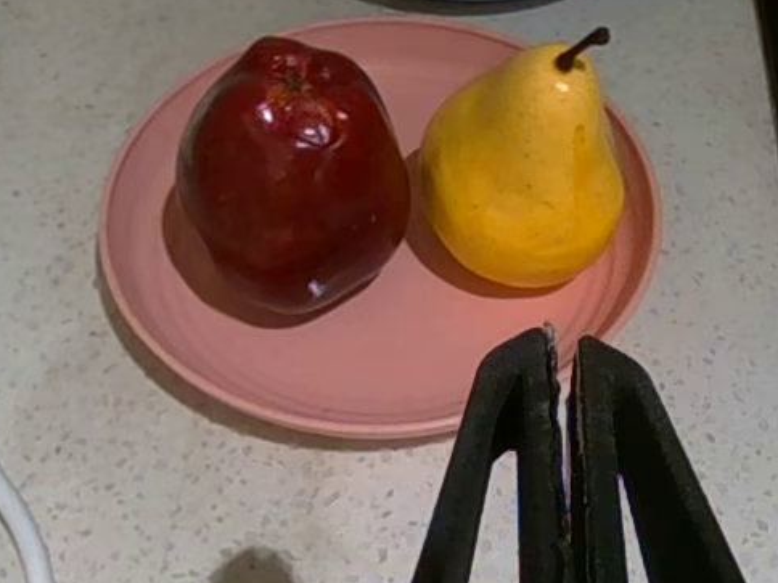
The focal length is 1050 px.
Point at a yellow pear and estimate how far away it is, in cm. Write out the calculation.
Position in the image: (520, 150)
Opposite edges: (510, 59), (533, 287)
Span in the image = sqrt((533 - 510)^2 + (287 - 59)^2) = 229 px
Physical span: about 7.2 cm
Distance from the camera = focal length * physical span / span in the image = 1050 * 7.2 / 229 = 33.0 cm
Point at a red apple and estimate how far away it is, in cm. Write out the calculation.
Position in the image: (291, 177)
Opposite edges: (228, 70), (363, 283)
Span in the image = sqrt((363 - 228)^2 + (283 - 70)^2) = 252 px
Physical span: about 7.4 cm
Distance from the camera = focal length * physical span / span in the image = 1050 * 7.4 / 252 = 30.8 cm
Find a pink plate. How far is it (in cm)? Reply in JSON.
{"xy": [356, 370], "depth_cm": 33.5}
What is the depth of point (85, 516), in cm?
30.9
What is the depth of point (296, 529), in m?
0.31
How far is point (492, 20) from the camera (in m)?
0.43
